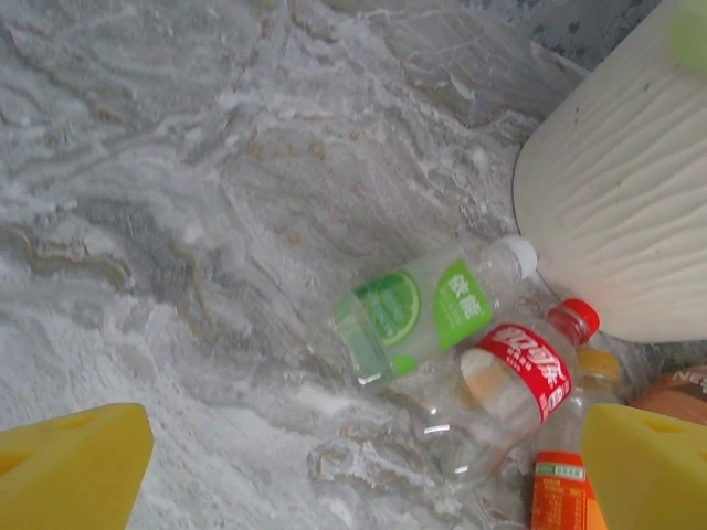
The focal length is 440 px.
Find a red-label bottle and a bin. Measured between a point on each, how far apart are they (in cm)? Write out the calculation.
Red-label bottle: pixel (519, 370), depth ≈ 25.0 cm
Bin: pixel (619, 221), depth ≈ 26.6 cm
Gap in the image plane ≈ 11.1 cm
Depth gap = 26.6 − 25.0 = 1.6 cm
Straight-line distance = √(gap in the image plane² + depth gap²) = √(11.1² + 1.6²) = 11.2 cm
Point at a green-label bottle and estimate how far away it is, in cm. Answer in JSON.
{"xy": [425, 315], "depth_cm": 24.5}
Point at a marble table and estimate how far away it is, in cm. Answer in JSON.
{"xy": [166, 166], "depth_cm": 28.7}
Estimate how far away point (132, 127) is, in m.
0.288
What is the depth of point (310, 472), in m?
0.256
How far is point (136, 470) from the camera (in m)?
0.089
